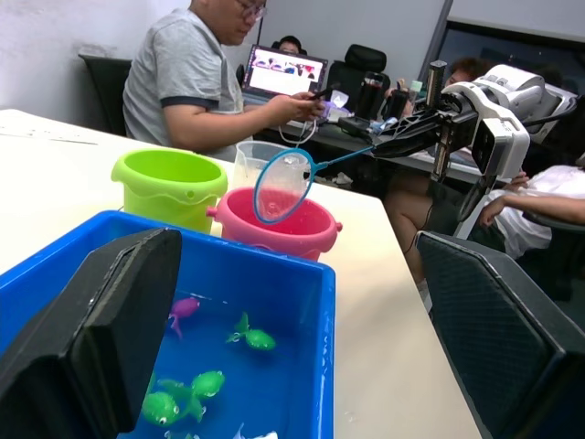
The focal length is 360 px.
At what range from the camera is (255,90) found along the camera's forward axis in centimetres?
141.3

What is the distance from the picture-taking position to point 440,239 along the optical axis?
86mm

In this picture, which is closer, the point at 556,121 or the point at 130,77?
the point at 556,121

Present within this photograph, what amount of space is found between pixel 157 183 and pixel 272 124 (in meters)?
0.629

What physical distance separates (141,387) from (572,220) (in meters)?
1.398

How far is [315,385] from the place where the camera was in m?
0.182

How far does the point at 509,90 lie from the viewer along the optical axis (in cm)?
32.7

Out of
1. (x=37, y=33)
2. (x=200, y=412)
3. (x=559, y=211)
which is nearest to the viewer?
(x=200, y=412)

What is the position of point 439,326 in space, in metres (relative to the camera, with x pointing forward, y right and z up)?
(0.088, 0.036, -0.026)

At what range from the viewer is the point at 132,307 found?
0.208 feet

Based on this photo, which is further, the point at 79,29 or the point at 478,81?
the point at 79,29

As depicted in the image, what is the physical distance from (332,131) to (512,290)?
3.853 ft

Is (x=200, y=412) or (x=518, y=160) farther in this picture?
(x=518, y=160)

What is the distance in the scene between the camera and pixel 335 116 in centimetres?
129.3

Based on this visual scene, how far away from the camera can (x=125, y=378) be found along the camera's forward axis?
0.062 meters

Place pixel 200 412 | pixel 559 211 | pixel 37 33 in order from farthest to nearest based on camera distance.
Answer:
pixel 559 211, pixel 37 33, pixel 200 412

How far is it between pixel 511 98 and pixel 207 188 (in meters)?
0.291

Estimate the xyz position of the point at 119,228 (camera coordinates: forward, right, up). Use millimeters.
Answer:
(284, -135, -7)

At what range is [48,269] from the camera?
22.4cm

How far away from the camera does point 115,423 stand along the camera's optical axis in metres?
0.063

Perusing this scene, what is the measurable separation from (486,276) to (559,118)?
0.375 m

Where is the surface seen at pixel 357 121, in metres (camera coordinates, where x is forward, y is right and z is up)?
(1.308, 0.243, 0.356)

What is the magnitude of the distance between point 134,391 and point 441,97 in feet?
1.113
